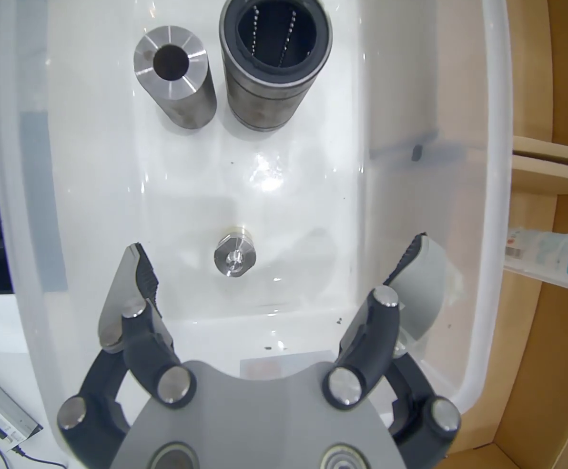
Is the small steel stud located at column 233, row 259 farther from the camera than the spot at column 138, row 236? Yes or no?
No.
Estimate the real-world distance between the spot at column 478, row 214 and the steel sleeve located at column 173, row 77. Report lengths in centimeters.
16.6 centimeters.
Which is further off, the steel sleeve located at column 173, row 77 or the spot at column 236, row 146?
The spot at column 236, row 146.
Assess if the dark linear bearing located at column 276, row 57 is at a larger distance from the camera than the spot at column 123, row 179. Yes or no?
No.
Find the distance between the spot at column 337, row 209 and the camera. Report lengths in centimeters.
18.9 centimeters.
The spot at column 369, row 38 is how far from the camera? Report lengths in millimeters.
165 millimeters.
